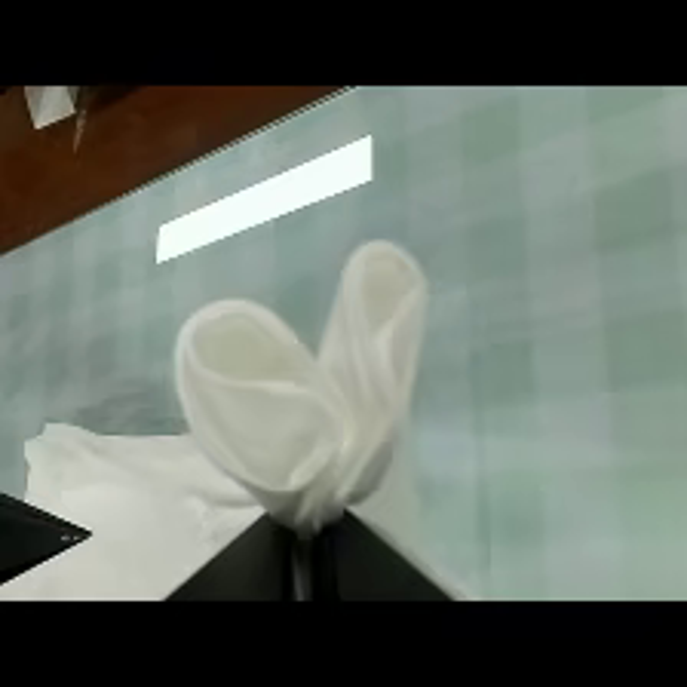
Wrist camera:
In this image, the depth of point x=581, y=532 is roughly 364 mm.
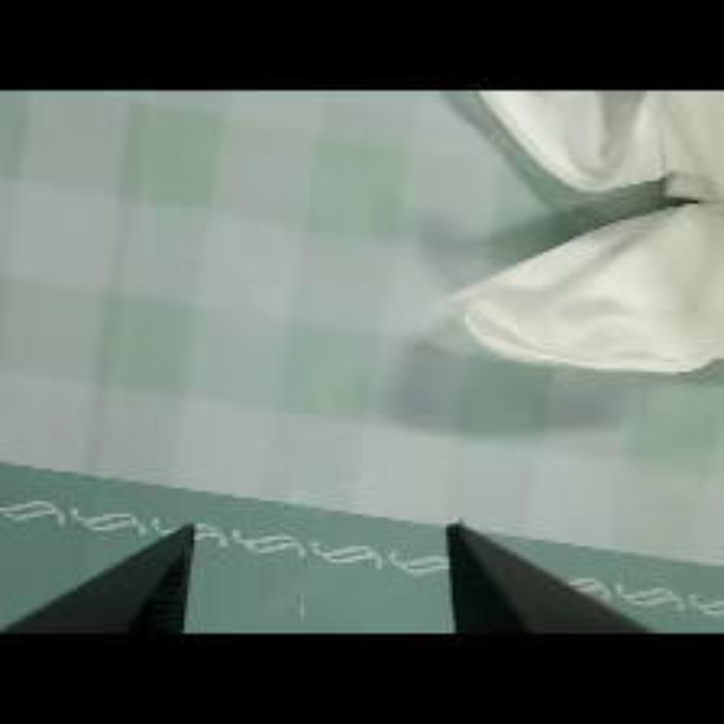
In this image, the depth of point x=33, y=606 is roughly 325 mm.
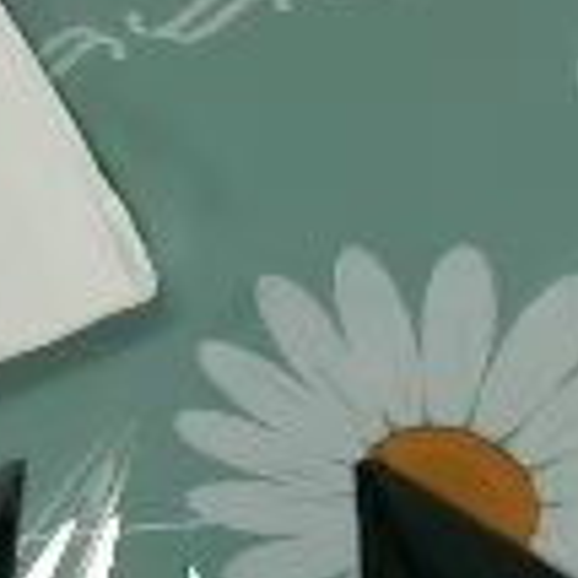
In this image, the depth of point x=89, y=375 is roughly 288 mm.
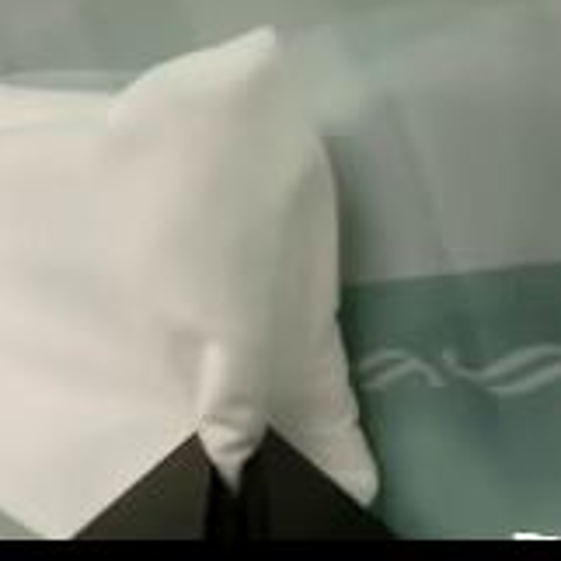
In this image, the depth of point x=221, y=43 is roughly 166 mm.
